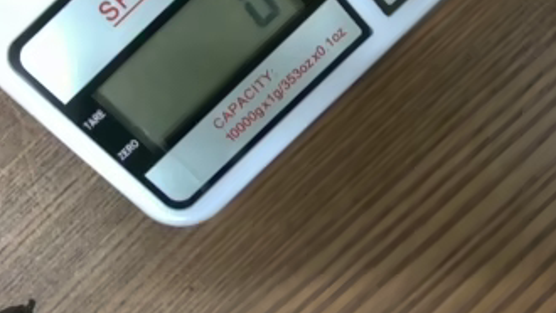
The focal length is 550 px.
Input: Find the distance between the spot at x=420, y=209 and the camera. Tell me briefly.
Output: About 0.165 m from the camera.
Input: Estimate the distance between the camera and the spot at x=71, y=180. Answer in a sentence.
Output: That's 0.154 m.
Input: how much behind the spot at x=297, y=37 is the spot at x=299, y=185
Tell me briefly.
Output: Roughly 0.026 m.
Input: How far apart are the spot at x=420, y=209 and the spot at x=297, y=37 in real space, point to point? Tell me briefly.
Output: Just about 0.067 m.
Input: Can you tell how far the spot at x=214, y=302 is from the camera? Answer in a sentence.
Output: Its depth is about 0.164 m.
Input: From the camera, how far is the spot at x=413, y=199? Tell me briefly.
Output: Roughly 0.164 m from the viewpoint.
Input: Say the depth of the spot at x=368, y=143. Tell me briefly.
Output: Looks like 0.159 m.
